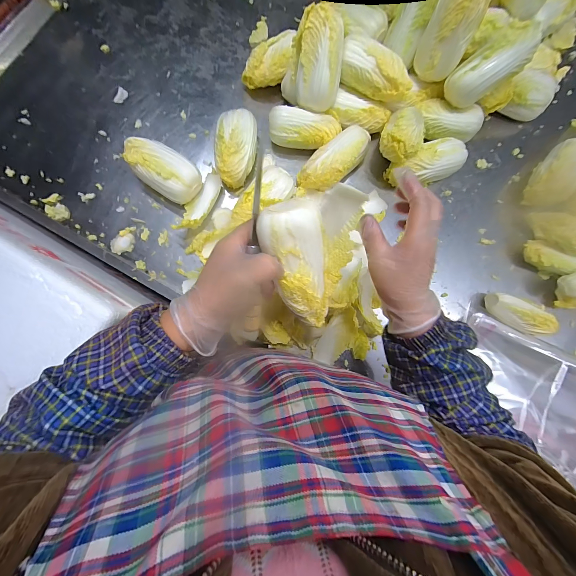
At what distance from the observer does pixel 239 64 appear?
1.918ft

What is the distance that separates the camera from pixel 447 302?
0.524m

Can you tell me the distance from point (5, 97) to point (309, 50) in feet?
2.132

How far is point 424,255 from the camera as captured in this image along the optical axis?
27.5cm

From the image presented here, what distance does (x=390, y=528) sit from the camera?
0.133 metres

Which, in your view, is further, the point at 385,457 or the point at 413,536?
the point at 385,457

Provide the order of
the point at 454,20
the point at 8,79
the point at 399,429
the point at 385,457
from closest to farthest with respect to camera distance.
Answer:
the point at 385,457, the point at 399,429, the point at 454,20, the point at 8,79

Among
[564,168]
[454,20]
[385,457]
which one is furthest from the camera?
[564,168]

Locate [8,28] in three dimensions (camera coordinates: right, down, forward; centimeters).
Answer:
(-59.0, -54.6, 55.9)

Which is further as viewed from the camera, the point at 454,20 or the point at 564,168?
the point at 564,168

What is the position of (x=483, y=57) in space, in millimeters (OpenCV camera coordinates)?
(331, -390, 451)

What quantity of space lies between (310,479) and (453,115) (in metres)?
0.648

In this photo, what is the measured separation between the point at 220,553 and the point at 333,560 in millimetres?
63

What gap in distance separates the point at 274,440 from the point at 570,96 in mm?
948

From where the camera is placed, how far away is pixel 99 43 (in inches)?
22.53

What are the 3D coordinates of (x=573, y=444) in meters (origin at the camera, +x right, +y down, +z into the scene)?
(0.516, 0.282, 0.479)

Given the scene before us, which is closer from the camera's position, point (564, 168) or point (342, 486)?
point (342, 486)

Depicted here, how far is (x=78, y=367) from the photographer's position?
22.6cm

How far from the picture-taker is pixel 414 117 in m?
0.468

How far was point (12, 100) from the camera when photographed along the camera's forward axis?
560 millimetres

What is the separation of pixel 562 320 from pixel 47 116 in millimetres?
1130

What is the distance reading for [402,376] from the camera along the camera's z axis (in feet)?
1.044

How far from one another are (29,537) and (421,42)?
2.485ft
